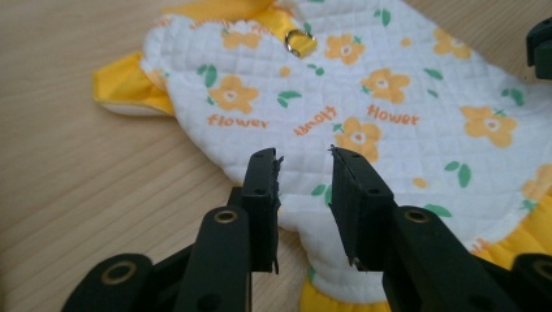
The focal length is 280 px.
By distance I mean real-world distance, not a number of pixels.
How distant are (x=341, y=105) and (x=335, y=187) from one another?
7.6cm

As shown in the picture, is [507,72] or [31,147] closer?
[31,147]

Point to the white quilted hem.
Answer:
(306, 194)

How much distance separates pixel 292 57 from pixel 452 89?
0.102 meters

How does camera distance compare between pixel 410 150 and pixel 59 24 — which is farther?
pixel 59 24

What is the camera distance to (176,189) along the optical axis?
0.480ft

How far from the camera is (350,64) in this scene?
0.617 feet

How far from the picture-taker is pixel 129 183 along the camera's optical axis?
5.79 inches

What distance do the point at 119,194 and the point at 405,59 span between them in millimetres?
191

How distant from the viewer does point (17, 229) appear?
13.3 centimetres

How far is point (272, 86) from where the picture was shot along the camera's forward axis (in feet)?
0.554

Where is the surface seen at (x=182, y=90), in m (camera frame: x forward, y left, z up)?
(0.162, 0.053, 0.038)

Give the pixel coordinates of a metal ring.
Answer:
(300, 42)

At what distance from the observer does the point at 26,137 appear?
161mm

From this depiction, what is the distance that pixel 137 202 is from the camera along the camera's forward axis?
14.2 centimetres

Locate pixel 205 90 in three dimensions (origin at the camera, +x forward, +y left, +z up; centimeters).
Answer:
(16.4, 4.1, 3.8)

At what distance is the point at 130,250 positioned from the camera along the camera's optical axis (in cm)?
12.9

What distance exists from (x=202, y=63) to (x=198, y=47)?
0.012 metres
